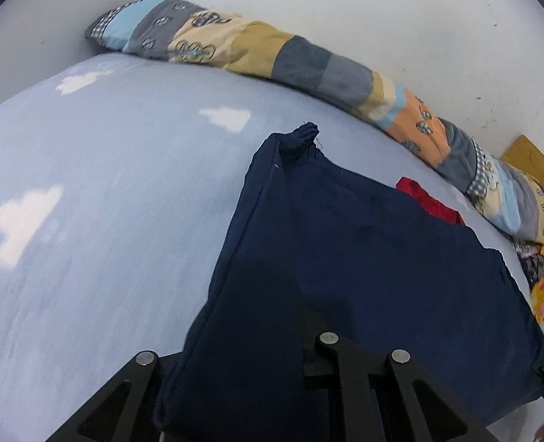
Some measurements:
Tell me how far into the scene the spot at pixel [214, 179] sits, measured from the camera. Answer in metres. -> 0.215 m or so.
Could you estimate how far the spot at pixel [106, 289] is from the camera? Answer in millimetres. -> Close to 120 mm.
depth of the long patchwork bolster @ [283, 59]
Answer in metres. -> It's roughly 0.419 m from the lens.
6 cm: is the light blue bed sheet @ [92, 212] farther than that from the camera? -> Yes.
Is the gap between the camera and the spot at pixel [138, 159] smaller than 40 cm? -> Yes.
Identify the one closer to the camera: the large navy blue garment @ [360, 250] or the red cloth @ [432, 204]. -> I'd say the large navy blue garment.
